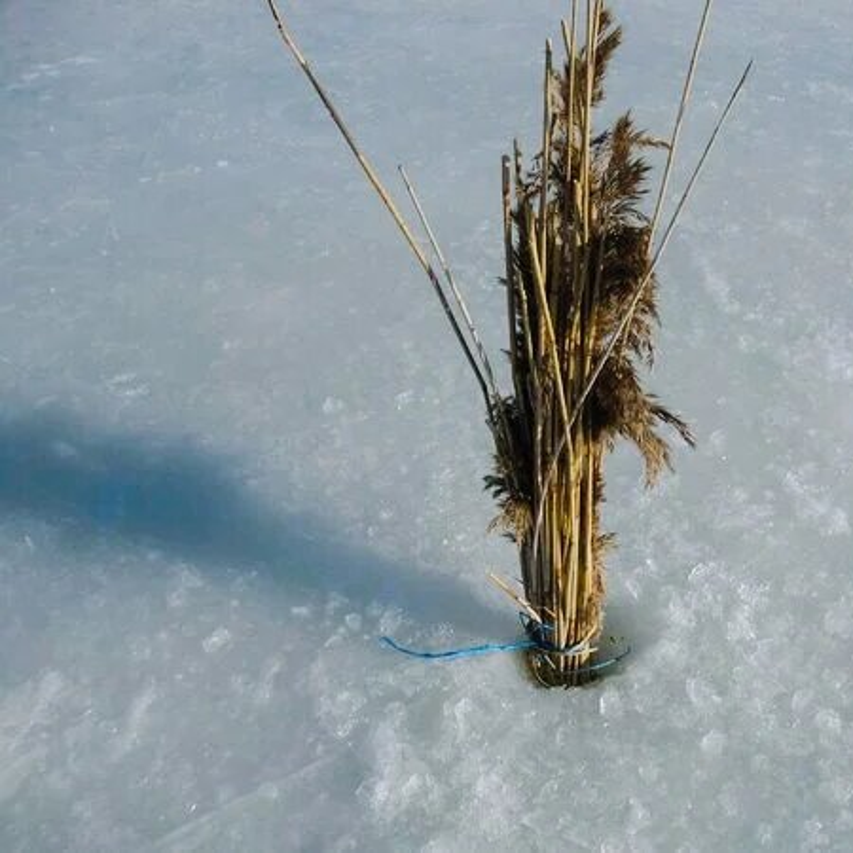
Question: Estimate the camera's range to the blue plastic tie at pixel <507, 647>. Give it in feet. Round it. Return JSON.
Answer: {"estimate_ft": 8}

